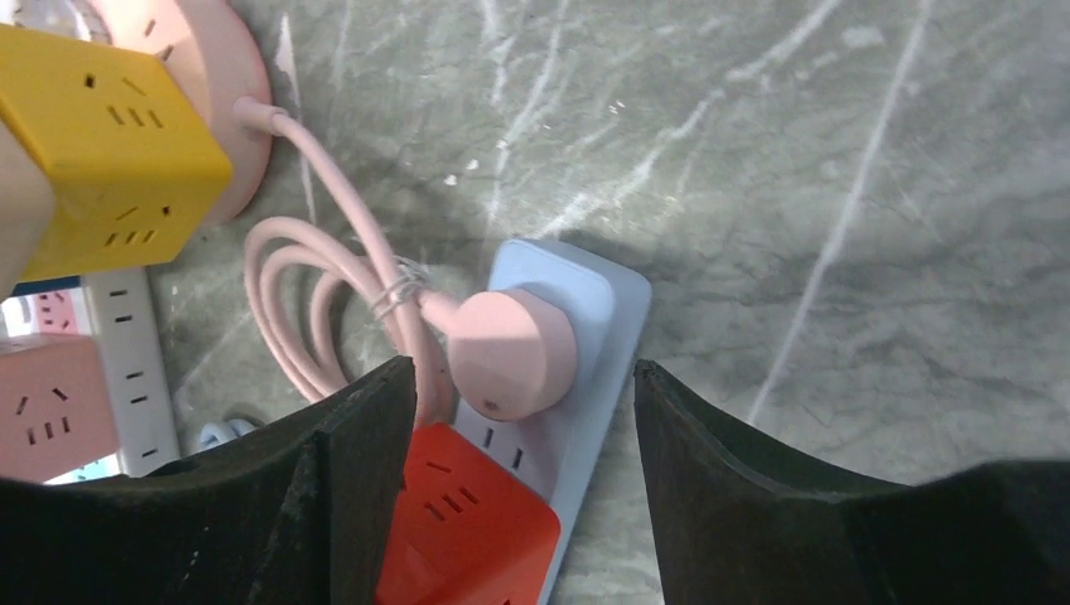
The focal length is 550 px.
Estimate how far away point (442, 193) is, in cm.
20.1
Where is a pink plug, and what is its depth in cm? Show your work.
Pixel: (511, 357)
Edges: (447, 356), (577, 353)
Apparent span = sqrt((577 - 447)^2 + (356 - 353)^2) = 130 px
Actual span: about 3.8 cm
Depth = focal length * actual span / apparent span = 550 * 3.8 / 130 = 16.1 cm
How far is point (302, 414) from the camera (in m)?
0.10
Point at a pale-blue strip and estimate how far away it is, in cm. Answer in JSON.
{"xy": [598, 309], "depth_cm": 15.6}
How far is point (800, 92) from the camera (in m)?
0.15
